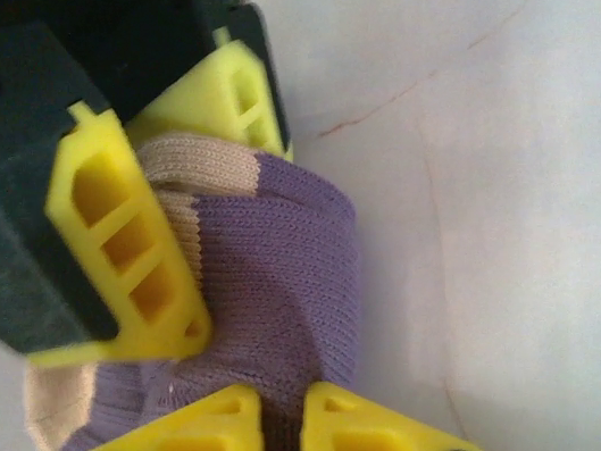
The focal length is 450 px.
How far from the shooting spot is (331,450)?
6.4cm

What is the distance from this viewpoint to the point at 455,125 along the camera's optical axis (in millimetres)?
120

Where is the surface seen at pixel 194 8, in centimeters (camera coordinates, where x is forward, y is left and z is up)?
(9.9, 2.3, 4.8)

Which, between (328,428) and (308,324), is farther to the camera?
(308,324)

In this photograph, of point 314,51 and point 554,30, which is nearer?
point 554,30

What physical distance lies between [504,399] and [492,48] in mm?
87

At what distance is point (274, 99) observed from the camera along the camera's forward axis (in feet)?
0.39

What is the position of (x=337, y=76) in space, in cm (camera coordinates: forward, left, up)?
(14.4, -1.2, 4.7)

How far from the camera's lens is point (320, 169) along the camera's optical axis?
0.449ft

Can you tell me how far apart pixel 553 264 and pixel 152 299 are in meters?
0.09

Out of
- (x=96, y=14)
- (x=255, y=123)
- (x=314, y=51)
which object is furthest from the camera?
(x=314, y=51)

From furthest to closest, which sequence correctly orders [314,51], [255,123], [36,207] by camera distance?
[314,51], [255,123], [36,207]

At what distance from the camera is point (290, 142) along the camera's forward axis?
0.14 m

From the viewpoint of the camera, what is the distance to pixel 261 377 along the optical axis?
0.281 feet

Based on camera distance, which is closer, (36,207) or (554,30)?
(36,207)

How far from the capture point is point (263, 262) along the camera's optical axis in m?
0.09

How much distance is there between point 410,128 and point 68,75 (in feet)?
0.29

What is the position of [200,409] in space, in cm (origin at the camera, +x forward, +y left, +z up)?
(7.7, 1.8, -3.2)

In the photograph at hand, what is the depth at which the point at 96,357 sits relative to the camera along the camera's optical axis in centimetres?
7.1

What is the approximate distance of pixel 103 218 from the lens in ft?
0.23

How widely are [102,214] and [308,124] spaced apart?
0.09m

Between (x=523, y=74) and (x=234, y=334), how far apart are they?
0.09 metres
